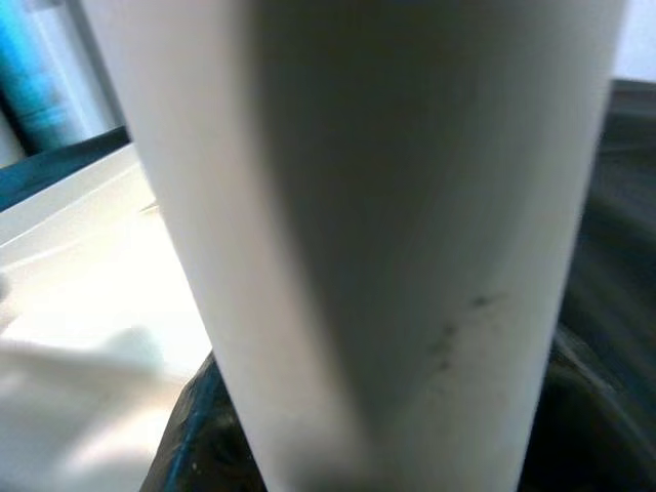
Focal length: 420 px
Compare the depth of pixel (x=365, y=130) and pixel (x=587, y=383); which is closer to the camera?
Pixel (x=365, y=130).
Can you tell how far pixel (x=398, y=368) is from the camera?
Approx. 4.7 centimeters.
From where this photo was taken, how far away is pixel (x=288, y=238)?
Approx. 4.4 centimeters.
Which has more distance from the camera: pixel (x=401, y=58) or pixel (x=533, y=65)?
Pixel (x=533, y=65).
